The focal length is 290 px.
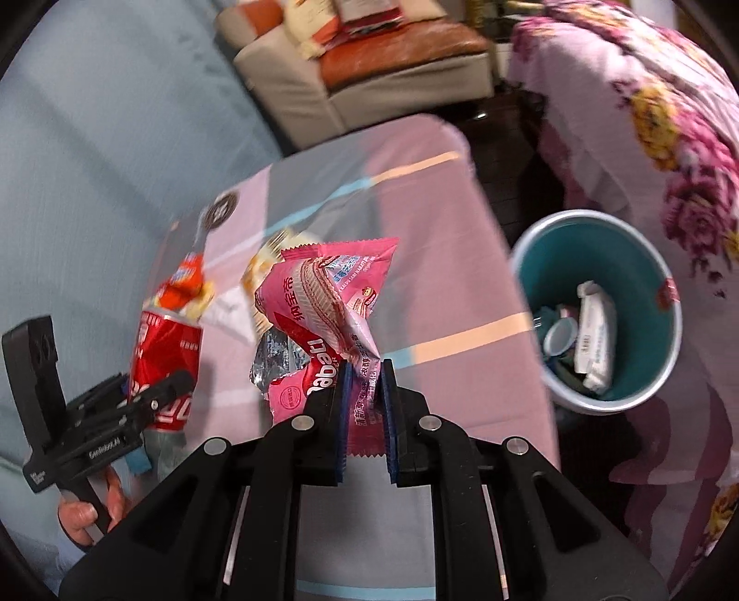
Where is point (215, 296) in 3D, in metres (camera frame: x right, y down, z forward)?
(-0.200, -0.004, 0.342)

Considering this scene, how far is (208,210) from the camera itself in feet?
1.489

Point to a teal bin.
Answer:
[665, 333]

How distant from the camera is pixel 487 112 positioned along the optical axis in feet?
3.351

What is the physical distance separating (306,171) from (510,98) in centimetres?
133.2

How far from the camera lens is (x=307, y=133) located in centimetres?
101.7

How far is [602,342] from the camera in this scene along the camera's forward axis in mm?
278

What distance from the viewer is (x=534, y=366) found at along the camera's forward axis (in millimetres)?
183

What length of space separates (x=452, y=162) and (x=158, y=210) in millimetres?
605

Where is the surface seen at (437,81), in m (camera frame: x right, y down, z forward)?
(0.270, -0.807, 0.807)

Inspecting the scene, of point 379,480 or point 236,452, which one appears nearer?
point 236,452

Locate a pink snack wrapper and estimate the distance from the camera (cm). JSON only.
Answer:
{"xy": [324, 301], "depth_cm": 11.9}

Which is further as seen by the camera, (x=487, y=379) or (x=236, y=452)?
(x=487, y=379)

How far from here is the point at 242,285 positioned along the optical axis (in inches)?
12.49

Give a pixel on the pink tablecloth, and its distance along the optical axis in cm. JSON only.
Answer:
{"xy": [453, 222], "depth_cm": 25.6}

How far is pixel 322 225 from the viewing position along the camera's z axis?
0.311m

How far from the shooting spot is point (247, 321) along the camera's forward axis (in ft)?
0.974

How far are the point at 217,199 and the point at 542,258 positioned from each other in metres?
0.544

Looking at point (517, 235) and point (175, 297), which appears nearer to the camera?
point (175, 297)

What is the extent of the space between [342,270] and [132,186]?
2.001 ft
